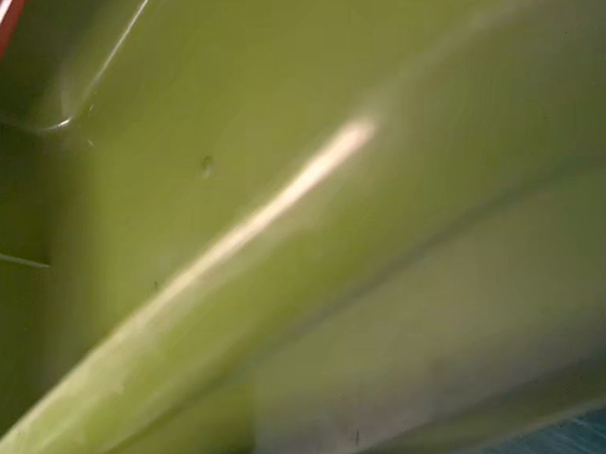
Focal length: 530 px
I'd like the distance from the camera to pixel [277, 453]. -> 8.8 cm
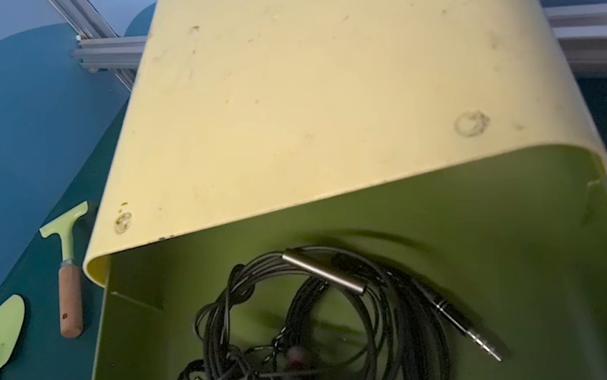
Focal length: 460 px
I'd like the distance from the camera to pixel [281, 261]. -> 20.4 cm
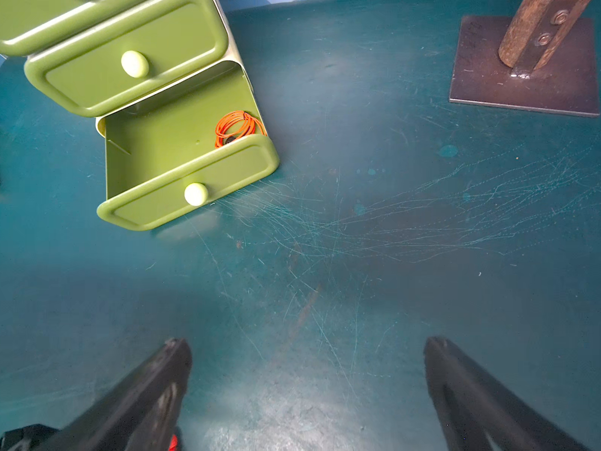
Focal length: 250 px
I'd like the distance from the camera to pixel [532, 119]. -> 28.5 cm
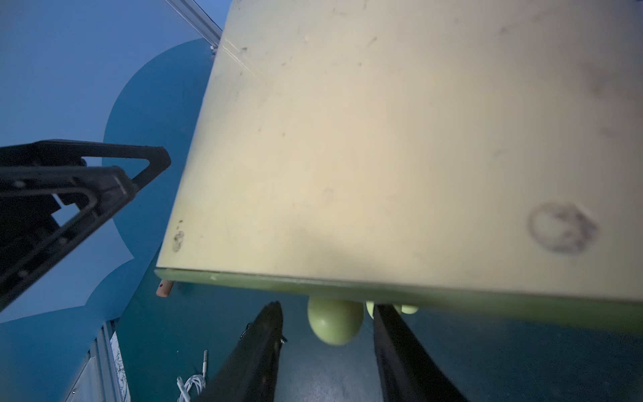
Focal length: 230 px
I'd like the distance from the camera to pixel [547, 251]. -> 4.5 cm
